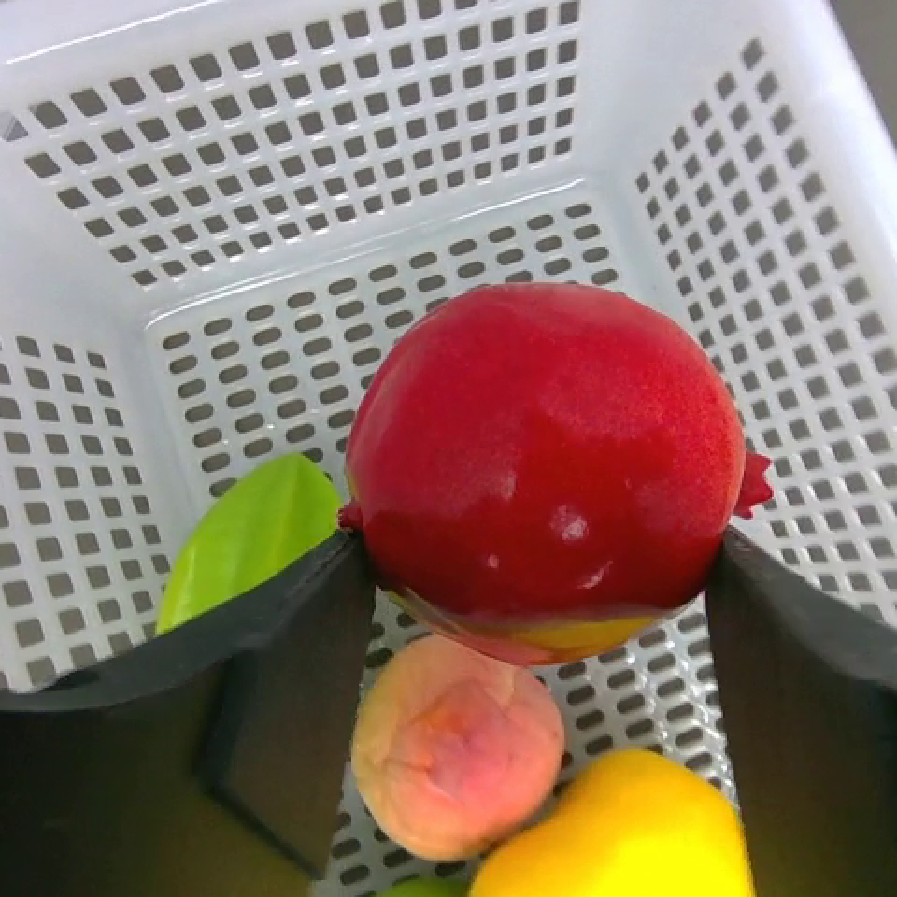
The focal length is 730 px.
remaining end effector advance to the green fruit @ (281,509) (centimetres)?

4.8

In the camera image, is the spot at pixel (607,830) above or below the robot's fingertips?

below

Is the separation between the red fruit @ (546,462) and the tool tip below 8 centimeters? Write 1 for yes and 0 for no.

1

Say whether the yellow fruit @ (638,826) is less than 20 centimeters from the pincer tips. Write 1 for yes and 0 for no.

1

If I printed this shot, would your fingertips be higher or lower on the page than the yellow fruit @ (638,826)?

higher

